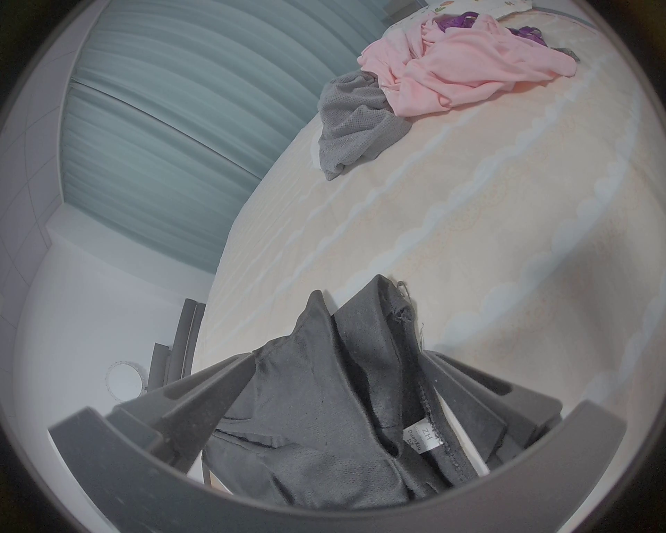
- Let me know the depth of the spot at pixel column 376, row 180.
- roughly 19.4 cm
- Distance between the spot at pixel column 413, row 204 and the spot at pixel column 205, row 325 please
- roughly 88.8 cm
- Does the camera see the spot at pixel column 172, row 244 from a shorter distance than the spot at pixel column 413, row 204?
- no
- Less than 20 cm between the lens and the spot at pixel column 449, row 213?
- yes
- In the actual world, the spot at pixel column 368, row 349 is how far from the spot at pixel column 172, row 244?
- roughly 270.7 cm
